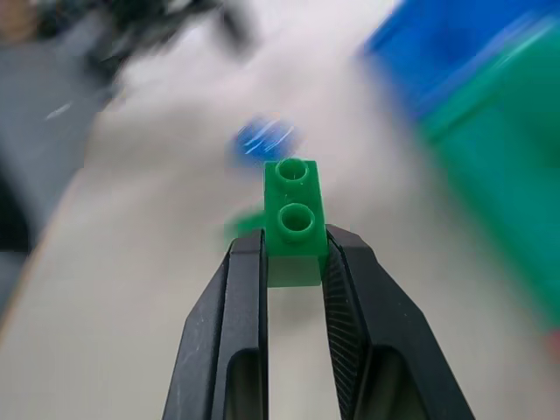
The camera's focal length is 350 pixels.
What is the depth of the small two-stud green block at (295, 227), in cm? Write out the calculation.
Real size ≈ 3.7 cm
Edge pixels: (291, 158), (299, 285)
Size in the image = √((299 − 291)² + (285 − 158)²) = 127 px
Distance from the camera = focal length × real size ÷ size in the image = 350 × 3.7 ÷ 127 = 10.2 cm
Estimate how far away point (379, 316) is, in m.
0.063
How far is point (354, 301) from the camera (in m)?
0.067
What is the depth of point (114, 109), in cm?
31.5
